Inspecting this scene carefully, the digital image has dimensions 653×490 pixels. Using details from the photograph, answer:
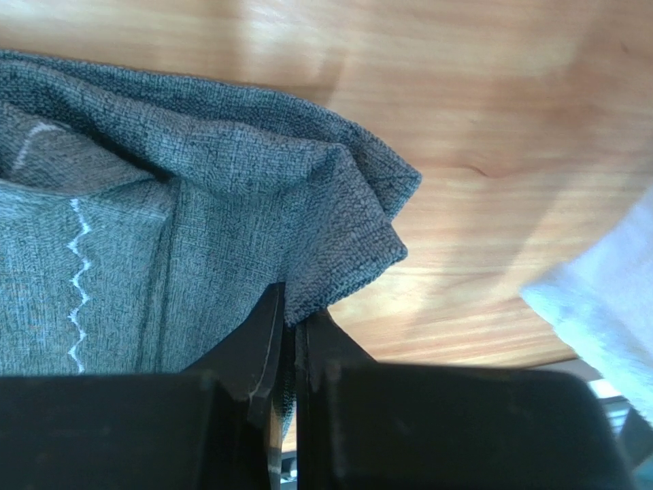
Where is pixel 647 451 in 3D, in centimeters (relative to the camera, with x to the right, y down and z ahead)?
(11.5, 7.4, 16.7)

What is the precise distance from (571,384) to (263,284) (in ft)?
0.437

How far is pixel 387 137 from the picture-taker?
0.153m

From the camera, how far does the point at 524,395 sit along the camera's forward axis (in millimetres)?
34

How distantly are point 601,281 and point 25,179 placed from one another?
0.193 meters

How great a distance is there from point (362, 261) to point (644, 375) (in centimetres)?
8.8

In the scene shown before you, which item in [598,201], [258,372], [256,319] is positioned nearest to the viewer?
[258,372]

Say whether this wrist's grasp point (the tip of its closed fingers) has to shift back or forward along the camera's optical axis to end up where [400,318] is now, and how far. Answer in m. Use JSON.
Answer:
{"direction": "forward", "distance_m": 0.088}

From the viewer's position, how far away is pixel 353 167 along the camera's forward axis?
0.133 meters

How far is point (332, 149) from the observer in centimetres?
13.3

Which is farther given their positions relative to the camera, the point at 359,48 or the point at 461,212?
the point at 461,212

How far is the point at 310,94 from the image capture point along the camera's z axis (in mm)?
133

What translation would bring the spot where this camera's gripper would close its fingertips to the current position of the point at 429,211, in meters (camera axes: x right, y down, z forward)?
(0.056, -0.030, 0.036)

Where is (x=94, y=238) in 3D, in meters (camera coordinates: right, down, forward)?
(-0.078, -0.002, 0.141)

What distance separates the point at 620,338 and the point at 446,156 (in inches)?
3.14

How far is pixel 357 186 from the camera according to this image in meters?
0.129

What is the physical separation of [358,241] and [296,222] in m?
0.031

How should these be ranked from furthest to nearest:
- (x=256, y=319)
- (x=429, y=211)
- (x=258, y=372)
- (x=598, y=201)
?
(x=598, y=201) → (x=429, y=211) → (x=256, y=319) → (x=258, y=372)

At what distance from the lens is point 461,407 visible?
3.3cm

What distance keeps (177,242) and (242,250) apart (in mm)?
24

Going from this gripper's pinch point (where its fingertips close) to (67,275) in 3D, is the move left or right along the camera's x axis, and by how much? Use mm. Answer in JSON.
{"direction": "left", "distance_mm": 77}

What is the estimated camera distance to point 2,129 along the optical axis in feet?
0.345

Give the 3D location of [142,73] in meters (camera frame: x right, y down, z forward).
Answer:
(-0.049, -0.046, 0.113)

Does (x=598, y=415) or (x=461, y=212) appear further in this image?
(x=461, y=212)

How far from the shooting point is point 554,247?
0.750 ft

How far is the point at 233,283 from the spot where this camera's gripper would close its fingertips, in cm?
2.9
